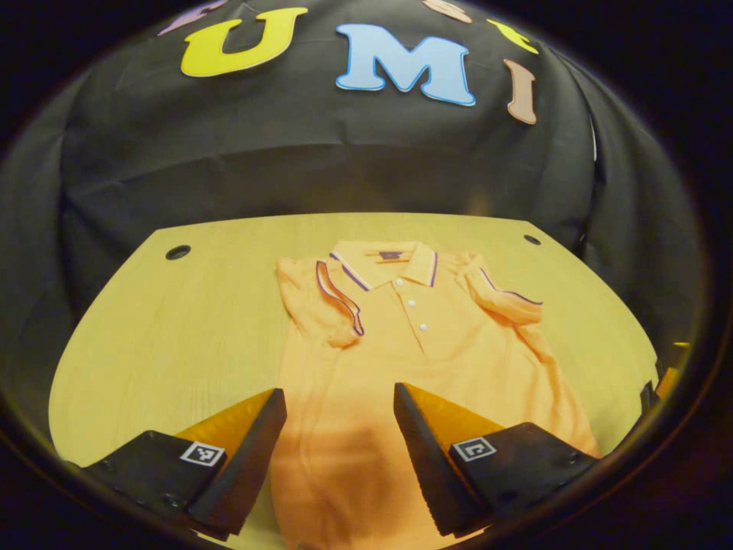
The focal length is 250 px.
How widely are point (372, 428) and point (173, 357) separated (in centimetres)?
23.3

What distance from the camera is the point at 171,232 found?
0.461 meters

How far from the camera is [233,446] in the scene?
6.3 centimetres

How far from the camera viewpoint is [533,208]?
28.25 inches

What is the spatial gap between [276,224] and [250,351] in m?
0.372

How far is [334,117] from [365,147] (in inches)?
4.91

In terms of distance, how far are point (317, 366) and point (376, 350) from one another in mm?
67

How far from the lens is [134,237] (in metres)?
0.480

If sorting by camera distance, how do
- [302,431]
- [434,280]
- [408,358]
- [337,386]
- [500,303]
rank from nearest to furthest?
1. [302,431]
2. [337,386]
3. [408,358]
4. [500,303]
5. [434,280]

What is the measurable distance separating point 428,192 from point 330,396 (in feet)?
2.064

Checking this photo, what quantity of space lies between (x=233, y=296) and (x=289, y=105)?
0.543 meters

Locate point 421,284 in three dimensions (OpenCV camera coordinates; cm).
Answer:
(8.4, 1.6, 36.7)

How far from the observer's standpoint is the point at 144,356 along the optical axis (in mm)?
186

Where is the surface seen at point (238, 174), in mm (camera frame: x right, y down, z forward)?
(-320, -299, 517)

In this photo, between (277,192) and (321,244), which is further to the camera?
(277,192)

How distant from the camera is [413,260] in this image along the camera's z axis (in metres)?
0.413

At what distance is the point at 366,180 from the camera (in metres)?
0.600

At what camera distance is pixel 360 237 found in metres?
0.493

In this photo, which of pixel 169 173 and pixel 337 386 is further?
pixel 169 173

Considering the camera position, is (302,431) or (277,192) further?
(277,192)

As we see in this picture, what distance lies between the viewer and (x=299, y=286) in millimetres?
324

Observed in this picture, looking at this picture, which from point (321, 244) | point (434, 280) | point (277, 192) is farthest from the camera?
point (277, 192)

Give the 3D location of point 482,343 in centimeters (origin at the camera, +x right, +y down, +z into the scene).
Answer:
(14.4, 9.3, 26.6)
